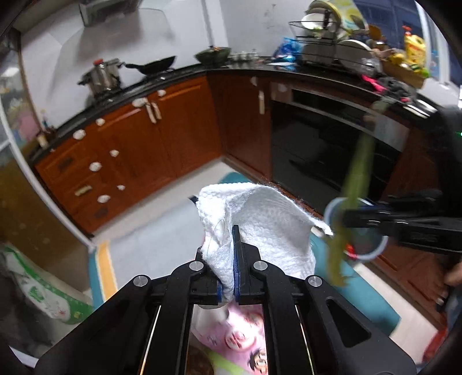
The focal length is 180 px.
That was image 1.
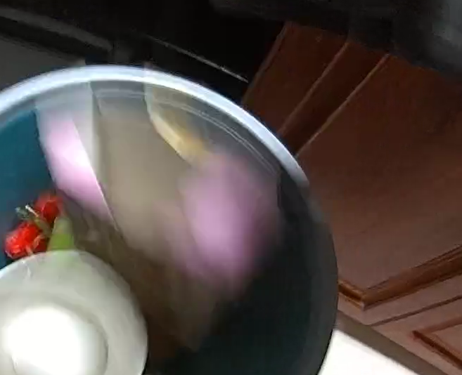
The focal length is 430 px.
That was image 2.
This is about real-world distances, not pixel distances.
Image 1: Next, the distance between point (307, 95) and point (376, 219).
I get 60.5 centimetres.
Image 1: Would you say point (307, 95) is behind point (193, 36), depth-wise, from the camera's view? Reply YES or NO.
NO
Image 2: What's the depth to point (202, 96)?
I'd estimate 26.6 centimetres.
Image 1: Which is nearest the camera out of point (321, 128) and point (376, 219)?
Point (376, 219) is nearer the lens.
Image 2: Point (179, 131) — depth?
Point (179, 131) sits about 28.1 centimetres away.
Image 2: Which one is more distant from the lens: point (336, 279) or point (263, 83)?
I'd go with point (263, 83).
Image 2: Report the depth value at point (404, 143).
The camera is 35.9 centimetres from point (404, 143).
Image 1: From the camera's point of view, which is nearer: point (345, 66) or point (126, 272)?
The closer one is point (126, 272).
